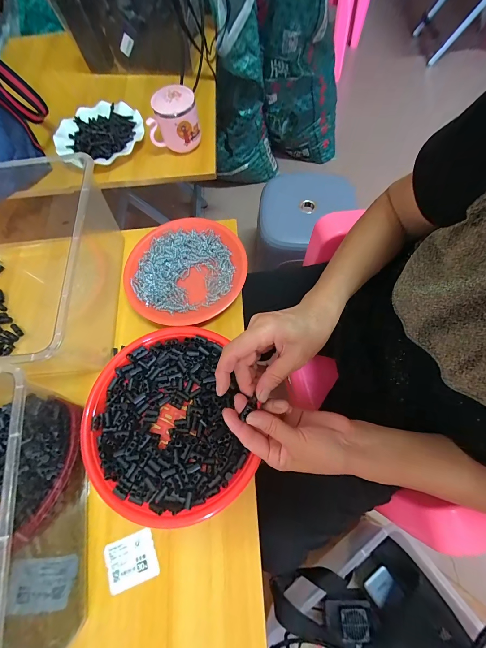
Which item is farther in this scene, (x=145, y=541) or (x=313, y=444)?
(x=145, y=541)

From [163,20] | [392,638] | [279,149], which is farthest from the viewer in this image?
[279,149]

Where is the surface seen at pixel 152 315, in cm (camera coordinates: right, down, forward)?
(-13.7, -1.3, 42.4)

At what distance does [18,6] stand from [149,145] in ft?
2.87

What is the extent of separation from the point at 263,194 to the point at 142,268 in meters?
0.51

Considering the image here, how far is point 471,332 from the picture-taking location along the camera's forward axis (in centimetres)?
24.7

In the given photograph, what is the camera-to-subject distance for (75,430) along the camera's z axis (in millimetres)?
363

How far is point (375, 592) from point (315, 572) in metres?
0.14

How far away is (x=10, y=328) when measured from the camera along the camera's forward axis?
453 millimetres

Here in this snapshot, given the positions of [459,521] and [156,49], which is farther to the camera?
[156,49]

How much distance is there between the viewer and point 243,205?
1262 millimetres

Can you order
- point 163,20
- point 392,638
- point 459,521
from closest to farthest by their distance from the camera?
point 459,521 → point 392,638 → point 163,20

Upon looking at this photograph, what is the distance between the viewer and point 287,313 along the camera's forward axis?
0.939 feet

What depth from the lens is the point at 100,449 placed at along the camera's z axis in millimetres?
360

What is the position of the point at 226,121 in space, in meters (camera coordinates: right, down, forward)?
(-0.055, -0.685, 0.946)

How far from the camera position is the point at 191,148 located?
561mm

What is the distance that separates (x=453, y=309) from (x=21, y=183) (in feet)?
2.47

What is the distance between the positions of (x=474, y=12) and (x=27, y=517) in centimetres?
208.4

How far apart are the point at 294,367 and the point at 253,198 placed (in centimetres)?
115.5

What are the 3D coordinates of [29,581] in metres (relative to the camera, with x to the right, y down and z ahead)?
(-0.246, 0.297, 0.323)

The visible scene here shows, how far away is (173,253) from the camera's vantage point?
0.47 meters

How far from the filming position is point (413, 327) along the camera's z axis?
0.981 ft

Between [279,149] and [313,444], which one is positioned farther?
[279,149]
